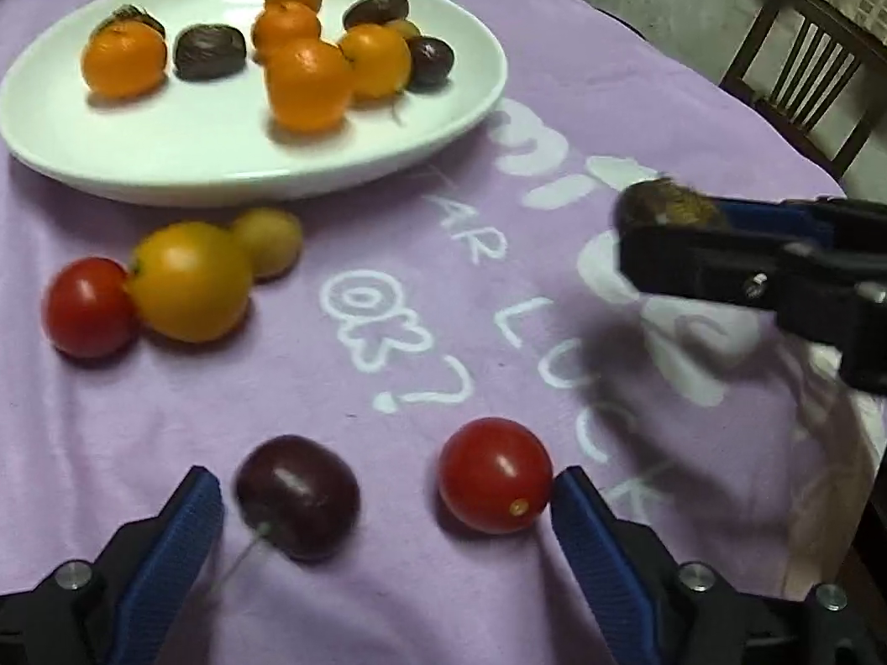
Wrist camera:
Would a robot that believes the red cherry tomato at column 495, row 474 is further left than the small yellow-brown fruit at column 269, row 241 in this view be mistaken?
yes
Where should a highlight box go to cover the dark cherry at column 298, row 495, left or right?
left
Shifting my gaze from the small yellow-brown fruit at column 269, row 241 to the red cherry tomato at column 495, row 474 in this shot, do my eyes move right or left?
right
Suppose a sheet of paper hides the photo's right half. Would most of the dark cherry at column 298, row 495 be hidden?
no
